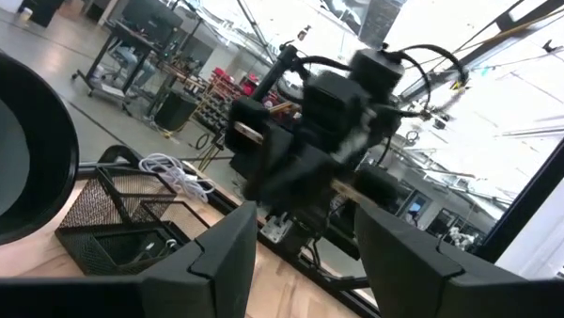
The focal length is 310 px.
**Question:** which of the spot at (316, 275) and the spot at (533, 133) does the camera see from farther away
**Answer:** the spot at (533, 133)

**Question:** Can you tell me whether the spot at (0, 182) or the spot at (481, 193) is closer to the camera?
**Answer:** the spot at (0, 182)

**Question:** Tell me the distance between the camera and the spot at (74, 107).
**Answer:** about 2.947 meters

